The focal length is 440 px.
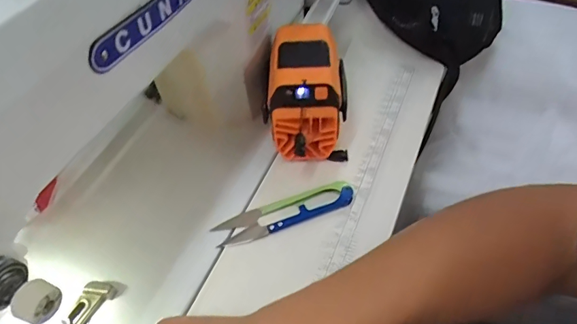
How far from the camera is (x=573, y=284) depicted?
276 mm

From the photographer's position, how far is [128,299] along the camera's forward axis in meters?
0.333

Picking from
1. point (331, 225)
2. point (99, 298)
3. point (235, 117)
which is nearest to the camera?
point (99, 298)

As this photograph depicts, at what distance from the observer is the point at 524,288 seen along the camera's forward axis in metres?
0.274

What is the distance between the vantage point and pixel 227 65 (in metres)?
0.378

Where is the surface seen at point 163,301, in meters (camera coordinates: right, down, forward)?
(-0.094, 0.105, 0.332)

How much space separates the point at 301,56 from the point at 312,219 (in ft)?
0.461

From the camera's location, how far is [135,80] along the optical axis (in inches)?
14.16

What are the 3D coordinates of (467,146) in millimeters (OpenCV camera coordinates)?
(202, -18, 498)

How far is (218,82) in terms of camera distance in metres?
0.393

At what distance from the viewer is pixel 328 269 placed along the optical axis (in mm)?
343

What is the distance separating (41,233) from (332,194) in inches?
9.62

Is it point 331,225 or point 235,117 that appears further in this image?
point 235,117

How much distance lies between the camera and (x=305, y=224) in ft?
1.198

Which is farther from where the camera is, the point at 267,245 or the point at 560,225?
the point at 267,245

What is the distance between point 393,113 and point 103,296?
0.308m

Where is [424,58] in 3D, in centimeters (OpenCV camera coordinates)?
(14.8, -11.3, 48.2)

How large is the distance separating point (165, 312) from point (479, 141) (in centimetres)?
38.1

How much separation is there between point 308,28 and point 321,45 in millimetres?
22

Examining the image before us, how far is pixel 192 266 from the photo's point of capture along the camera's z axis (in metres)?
0.353

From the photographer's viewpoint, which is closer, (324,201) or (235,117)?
(324,201)

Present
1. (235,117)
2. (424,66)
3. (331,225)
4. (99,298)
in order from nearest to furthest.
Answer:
1. (99,298)
2. (331,225)
3. (235,117)
4. (424,66)

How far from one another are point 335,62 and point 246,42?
0.255 feet
